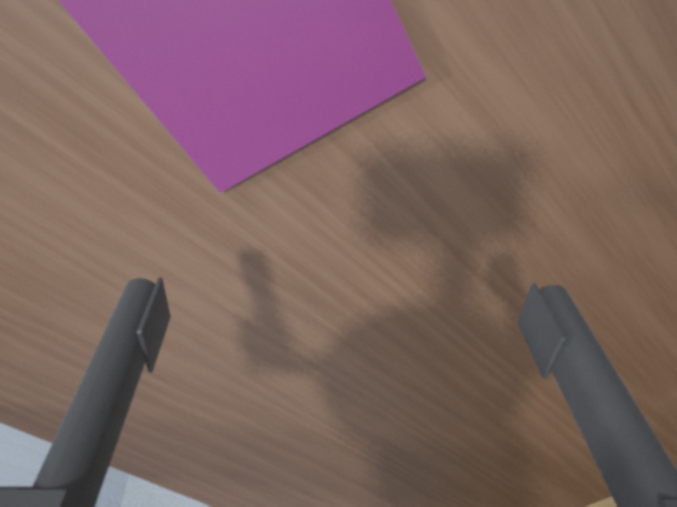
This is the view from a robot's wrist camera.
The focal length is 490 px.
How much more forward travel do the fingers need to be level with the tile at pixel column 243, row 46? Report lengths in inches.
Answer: about 3.3 inches
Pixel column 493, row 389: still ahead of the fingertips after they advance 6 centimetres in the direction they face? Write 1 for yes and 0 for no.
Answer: 1
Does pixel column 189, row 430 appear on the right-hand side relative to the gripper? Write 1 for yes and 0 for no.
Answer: 0
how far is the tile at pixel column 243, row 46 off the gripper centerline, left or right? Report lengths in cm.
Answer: 3.3 centimetres left
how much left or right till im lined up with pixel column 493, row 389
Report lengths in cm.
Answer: 10.4 centimetres right
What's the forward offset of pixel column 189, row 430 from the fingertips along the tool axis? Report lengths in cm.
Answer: about 8.8 centimetres
